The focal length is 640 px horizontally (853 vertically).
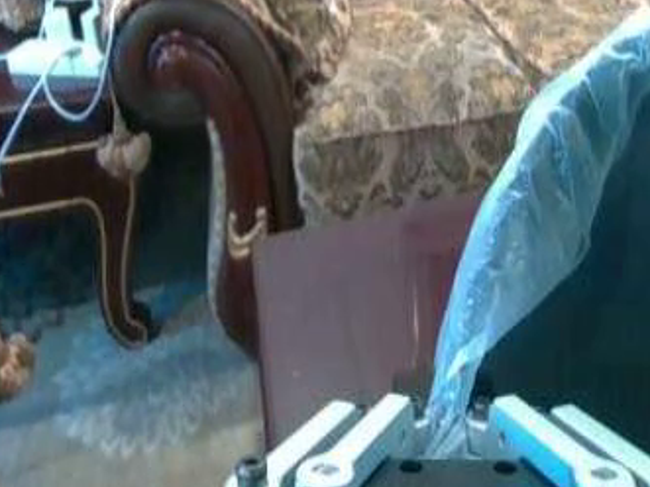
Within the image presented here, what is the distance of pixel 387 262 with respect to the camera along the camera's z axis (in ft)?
2.692

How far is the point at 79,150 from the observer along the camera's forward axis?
4.313 ft

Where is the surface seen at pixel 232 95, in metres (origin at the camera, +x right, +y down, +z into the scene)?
(-0.169, -0.213, 1.224)

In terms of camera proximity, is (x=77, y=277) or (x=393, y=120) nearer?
(x=393, y=120)

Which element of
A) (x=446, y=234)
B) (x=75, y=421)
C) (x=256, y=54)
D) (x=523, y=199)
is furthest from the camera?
(x=75, y=421)

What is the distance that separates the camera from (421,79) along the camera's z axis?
130.2 cm

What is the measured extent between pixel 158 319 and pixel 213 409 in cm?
28.4

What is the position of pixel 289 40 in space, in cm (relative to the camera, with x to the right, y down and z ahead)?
(-6.7, -30.8, 128.1)

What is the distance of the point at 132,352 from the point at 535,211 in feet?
4.751

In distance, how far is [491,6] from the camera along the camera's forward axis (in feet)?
5.197

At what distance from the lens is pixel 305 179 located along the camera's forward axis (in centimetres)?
128.8

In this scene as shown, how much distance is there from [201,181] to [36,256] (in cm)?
42.3

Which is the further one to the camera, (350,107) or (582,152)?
(350,107)

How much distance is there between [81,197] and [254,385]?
46.0 cm

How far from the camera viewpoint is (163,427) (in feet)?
4.563

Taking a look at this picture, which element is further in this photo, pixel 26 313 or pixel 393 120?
pixel 26 313

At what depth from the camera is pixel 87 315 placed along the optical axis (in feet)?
5.324

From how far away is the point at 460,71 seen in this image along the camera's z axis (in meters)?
1.310

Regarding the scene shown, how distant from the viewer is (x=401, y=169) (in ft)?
4.204

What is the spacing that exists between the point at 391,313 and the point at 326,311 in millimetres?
78

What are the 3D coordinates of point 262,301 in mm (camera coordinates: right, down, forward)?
(-73, 51, 808)

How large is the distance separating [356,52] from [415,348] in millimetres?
816

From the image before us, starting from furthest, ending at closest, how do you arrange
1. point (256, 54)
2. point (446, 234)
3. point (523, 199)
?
1. point (256, 54)
2. point (446, 234)
3. point (523, 199)
